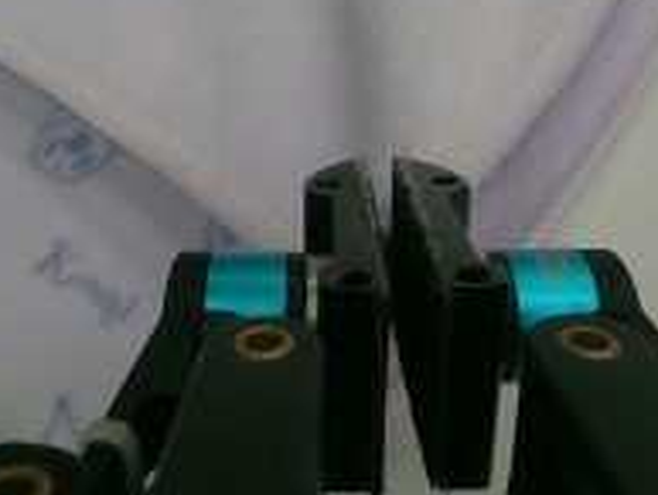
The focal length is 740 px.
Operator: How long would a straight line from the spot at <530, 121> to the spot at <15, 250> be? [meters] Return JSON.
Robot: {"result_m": 0.11}
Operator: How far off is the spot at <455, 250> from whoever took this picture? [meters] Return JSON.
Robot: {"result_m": 0.08}
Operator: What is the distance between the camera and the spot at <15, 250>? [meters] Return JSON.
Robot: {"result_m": 0.16}
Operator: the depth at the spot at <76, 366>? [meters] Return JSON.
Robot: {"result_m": 0.15}
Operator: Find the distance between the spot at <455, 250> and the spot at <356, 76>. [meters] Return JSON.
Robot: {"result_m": 0.09}
